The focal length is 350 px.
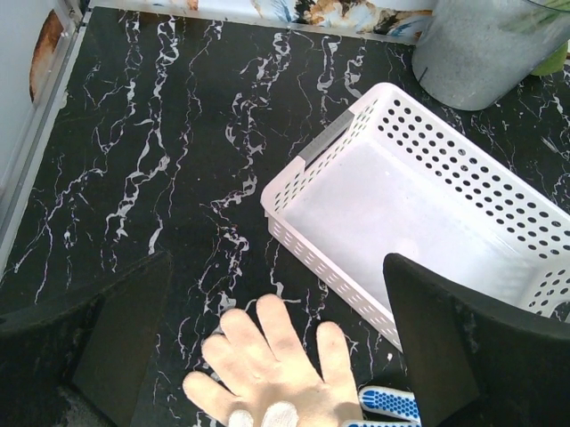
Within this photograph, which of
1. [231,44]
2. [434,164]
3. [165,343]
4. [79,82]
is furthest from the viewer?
[231,44]

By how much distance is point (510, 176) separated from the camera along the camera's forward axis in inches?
13.99

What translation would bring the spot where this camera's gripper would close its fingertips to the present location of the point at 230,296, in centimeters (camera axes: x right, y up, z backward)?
(-5.0, -6.6, -22.1)

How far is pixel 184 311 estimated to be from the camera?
36.0 centimetres

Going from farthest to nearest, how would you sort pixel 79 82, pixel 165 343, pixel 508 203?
pixel 79 82, pixel 508 203, pixel 165 343

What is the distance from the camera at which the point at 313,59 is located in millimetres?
497

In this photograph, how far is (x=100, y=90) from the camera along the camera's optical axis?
0.45 meters

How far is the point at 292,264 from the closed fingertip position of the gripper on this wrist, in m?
0.24

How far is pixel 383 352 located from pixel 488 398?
12.32 inches

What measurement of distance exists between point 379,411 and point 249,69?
1.442ft

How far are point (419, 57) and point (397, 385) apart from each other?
0.42 metres

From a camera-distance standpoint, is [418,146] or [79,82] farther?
[79,82]

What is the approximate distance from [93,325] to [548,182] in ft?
1.81

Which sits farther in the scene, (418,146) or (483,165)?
(418,146)

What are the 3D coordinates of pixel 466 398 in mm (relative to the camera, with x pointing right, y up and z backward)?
(46, -45, -84)

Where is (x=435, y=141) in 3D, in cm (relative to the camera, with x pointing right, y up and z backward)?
(17.7, 8.5, -39.2)

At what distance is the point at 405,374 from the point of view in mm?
358

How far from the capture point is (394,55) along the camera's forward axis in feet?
1.69

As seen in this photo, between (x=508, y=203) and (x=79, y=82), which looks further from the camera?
(x=79, y=82)

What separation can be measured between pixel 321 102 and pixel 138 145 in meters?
0.24

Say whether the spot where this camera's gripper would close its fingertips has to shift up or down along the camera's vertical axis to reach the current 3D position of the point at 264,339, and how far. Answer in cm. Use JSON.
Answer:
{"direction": "down", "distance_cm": 10.6}

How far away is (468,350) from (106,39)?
559 millimetres

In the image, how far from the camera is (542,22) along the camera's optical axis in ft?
1.20

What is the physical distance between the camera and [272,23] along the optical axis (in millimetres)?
523

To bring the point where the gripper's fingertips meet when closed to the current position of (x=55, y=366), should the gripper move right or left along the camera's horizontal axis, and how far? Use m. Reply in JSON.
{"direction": "left", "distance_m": 0.047}

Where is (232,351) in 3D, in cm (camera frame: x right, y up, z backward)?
(-4.5, -13.4, -34.6)

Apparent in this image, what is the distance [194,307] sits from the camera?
363 millimetres
